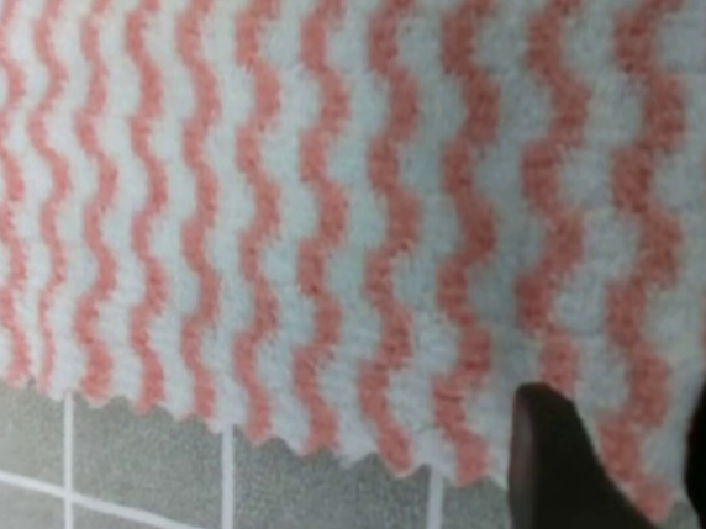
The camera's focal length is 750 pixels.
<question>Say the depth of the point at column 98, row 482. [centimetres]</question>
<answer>18.3 cm</answer>
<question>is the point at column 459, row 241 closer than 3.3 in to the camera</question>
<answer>no</answer>
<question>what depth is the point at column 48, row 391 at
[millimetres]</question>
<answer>184 mm</answer>
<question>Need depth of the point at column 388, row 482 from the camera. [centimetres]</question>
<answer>14.9 cm</answer>
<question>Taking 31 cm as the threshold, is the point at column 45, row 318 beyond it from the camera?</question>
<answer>no</answer>
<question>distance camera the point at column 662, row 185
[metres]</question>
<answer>0.120 m</answer>
